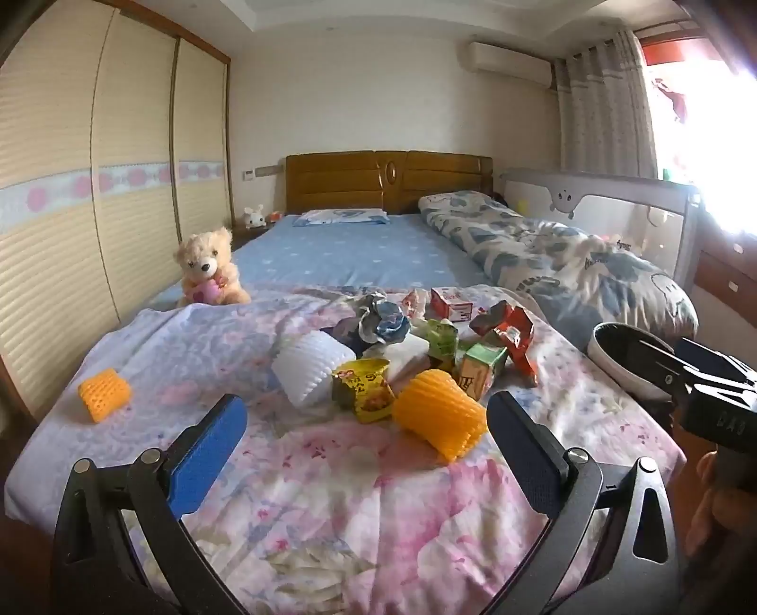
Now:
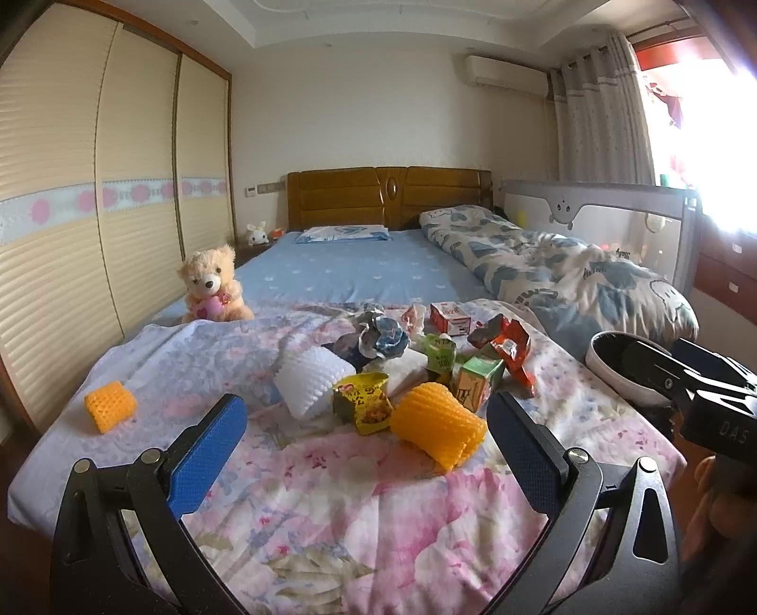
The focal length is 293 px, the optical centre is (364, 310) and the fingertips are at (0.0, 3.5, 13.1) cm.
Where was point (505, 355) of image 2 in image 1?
[509, 343]
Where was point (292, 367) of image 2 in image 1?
[290, 352]
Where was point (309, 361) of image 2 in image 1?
[308, 346]
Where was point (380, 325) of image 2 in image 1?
[381, 309]
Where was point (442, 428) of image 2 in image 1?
[445, 418]
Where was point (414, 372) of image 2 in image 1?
[416, 358]
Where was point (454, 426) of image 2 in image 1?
[458, 416]
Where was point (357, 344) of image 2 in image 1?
[357, 328]
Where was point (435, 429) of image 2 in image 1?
[438, 418]
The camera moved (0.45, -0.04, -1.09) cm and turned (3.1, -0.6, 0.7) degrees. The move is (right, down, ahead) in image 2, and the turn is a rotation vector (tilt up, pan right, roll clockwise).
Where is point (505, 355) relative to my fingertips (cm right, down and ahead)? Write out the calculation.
Match in image 1: (509, 343)
Lens distortion: small
Corrected for the turn = (509, 343) rotated by (-3.1, 0.6, -0.7) degrees = (514, 358)
Shift in x = 514 - 505 = 9 px, too small to triangulate
Depth ≈ 31.0 cm
Right of the camera ≈ 16.3 cm
Down from the camera ≈ 5.2 cm
Offset = (right, down, depth) - fingertips = (16.3, 5.2, 31.0) - (0.0, 3.5, 13.1) = (16.3, 1.7, 17.9) cm
Would closing now pinch that exact spot? no
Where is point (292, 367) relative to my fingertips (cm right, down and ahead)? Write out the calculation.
Match in image 1: (290, 352)
Lens distortion: small
Corrected for the turn = (290, 352) rotated by (-3.1, 0.6, -0.7) degrees = (293, 369)
Shift in y = 369 - 367 = 2 px, too small to triangulate
Depth ≈ 29.9 cm
Right of the camera ≈ -7.6 cm
Down from the camera ≈ 6.0 cm
Offset = (right, down, depth) - fingertips = (-7.6, 6.0, 29.9) - (0.0, 3.5, 13.1) = (-7.6, 2.5, 16.8) cm
Would closing now pinch that exact spot? no
